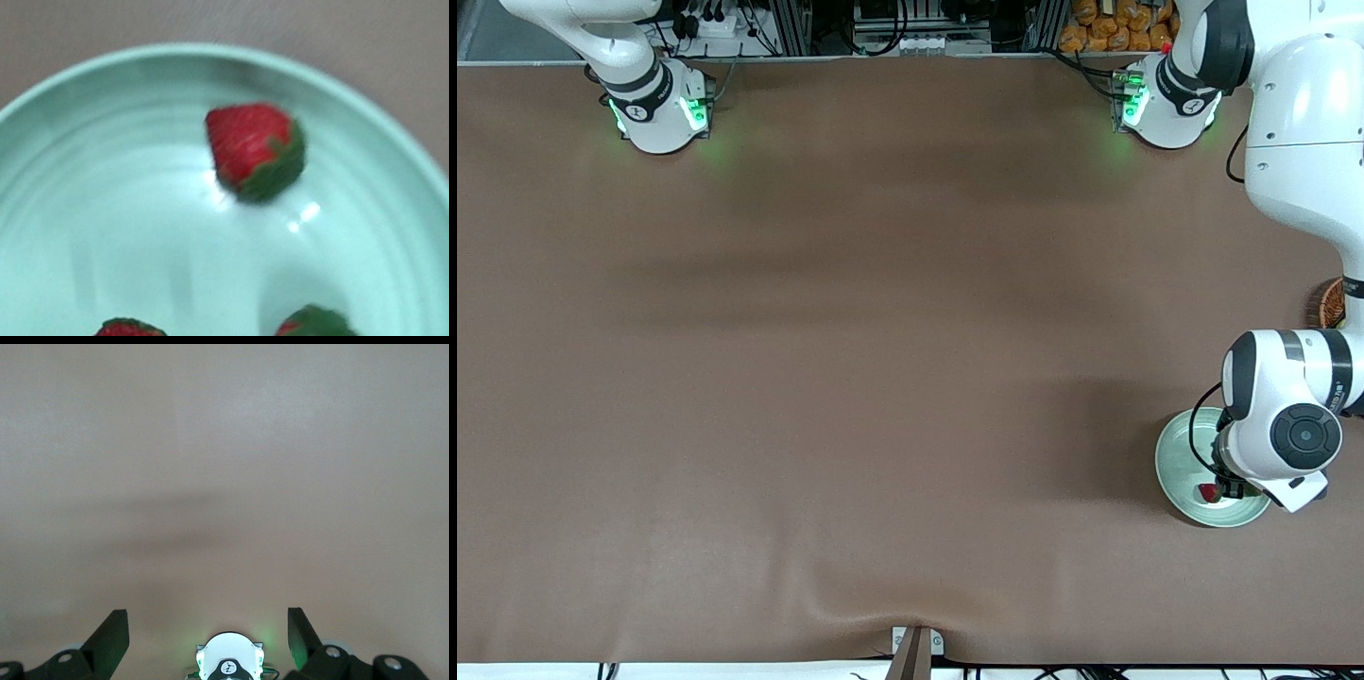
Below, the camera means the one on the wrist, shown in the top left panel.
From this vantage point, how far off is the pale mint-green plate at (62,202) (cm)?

About 19.2 centimeters

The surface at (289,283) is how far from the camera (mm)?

About 191 millimeters

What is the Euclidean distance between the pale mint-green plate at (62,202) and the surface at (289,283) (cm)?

About 8.9 centimeters

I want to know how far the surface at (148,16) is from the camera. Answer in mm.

About 205 millimeters

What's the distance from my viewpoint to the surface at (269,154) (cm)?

About 17.3 centimeters

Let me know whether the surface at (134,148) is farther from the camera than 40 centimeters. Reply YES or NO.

NO

